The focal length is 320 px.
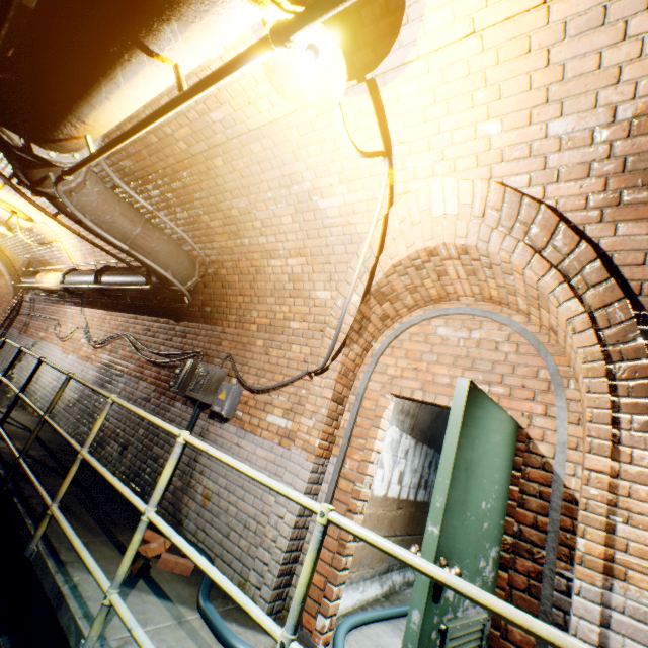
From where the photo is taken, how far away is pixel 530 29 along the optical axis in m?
1.73

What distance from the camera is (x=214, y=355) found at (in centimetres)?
469

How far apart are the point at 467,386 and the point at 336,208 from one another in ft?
6.69

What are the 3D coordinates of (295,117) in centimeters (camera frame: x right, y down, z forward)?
(-24, -173, 272)

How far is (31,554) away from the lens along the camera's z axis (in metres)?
2.60

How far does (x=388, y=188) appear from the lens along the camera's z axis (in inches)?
107

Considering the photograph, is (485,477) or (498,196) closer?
(485,477)

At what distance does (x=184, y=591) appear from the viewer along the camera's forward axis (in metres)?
2.70

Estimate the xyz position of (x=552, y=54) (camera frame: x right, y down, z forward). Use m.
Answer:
(1.24, -1.47, 1.76)

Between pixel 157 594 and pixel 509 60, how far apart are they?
4397 millimetres

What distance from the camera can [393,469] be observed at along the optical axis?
420cm

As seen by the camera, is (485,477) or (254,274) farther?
(254,274)

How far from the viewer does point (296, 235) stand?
3559 mm

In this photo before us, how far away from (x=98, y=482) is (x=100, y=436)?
1.40 m

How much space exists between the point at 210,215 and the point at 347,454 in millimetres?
3356

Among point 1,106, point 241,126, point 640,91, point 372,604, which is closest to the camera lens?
point 640,91

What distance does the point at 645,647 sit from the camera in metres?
1.65

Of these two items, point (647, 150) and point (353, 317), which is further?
point (353, 317)

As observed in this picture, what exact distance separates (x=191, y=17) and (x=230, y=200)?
295 centimetres

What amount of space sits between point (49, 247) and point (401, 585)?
36.0 feet

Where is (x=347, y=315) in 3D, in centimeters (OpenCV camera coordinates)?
(24, -9, 321)

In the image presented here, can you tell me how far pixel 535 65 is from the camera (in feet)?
5.99

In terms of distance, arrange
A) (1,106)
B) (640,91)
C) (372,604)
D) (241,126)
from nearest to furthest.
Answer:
(640,91) < (1,106) < (241,126) < (372,604)
